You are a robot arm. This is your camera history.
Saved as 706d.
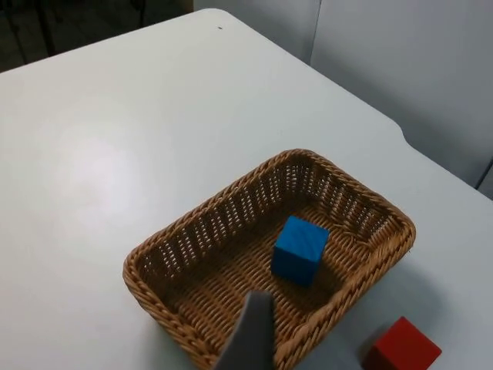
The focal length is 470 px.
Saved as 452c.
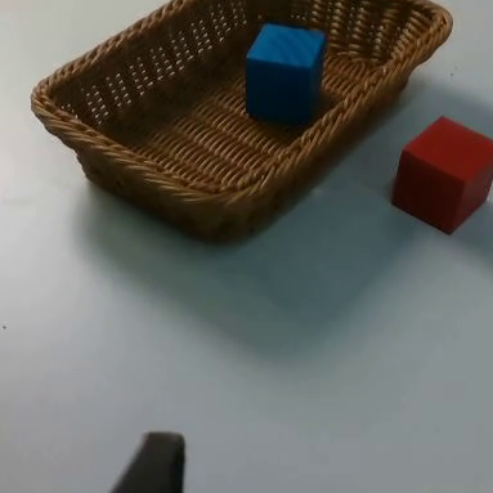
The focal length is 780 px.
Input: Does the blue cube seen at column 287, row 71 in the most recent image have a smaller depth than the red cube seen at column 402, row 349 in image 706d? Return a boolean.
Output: False
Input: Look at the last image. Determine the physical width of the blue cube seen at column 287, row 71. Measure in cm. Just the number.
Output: 5.9
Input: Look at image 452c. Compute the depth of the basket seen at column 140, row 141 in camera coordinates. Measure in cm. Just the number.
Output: 60.1
